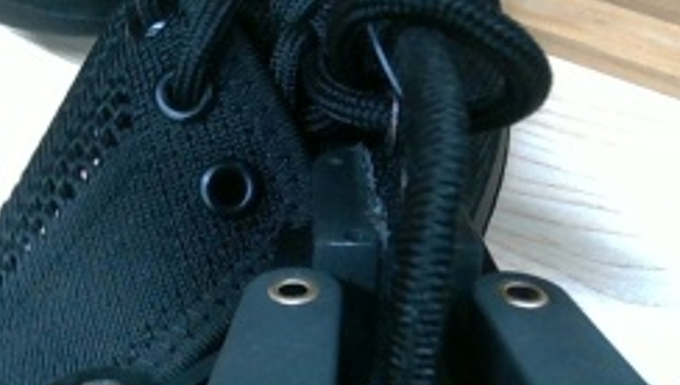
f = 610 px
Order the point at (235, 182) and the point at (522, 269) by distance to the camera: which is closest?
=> The point at (235, 182)
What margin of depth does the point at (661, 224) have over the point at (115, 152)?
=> 6.2cm
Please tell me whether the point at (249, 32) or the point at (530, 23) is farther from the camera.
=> The point at (530, 23)
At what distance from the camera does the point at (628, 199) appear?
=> 17.4cm
